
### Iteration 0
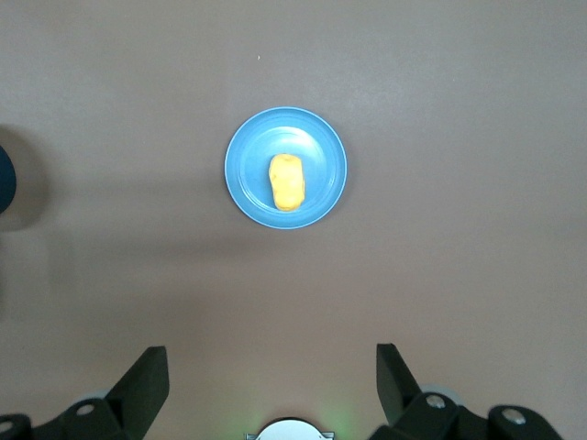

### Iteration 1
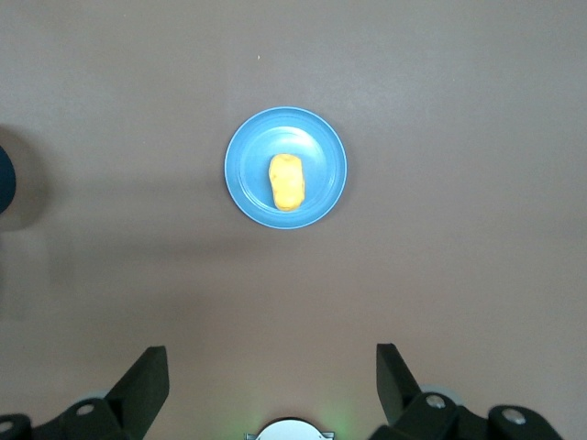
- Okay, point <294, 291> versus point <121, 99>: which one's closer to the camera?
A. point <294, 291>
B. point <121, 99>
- B
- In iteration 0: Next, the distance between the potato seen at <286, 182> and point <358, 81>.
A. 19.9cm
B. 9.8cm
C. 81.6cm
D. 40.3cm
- A
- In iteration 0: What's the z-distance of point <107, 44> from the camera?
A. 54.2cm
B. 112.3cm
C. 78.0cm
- A
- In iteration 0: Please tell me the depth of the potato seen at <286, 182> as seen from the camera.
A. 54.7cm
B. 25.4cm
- A
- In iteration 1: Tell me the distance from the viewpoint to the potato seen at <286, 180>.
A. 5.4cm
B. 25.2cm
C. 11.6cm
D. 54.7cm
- D
